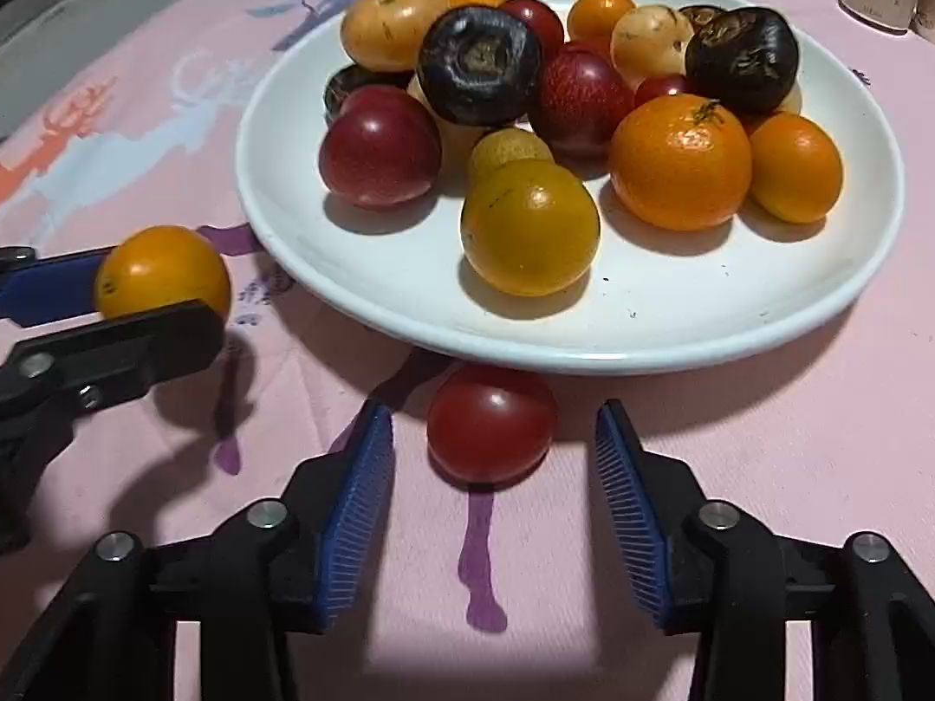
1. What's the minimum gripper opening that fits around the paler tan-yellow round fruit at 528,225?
About 3.7 cm.
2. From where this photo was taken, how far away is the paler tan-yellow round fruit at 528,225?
It's about 13.4 cm away.
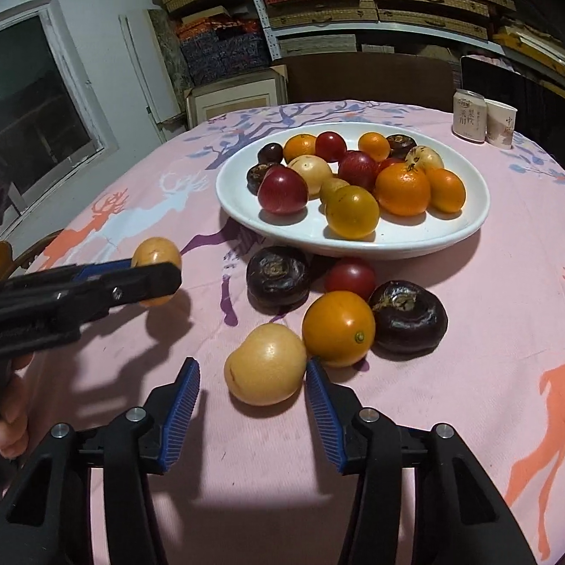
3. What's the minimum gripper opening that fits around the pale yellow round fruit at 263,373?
About 4.0 cm.
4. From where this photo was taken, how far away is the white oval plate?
It's about 17.6 cm away.
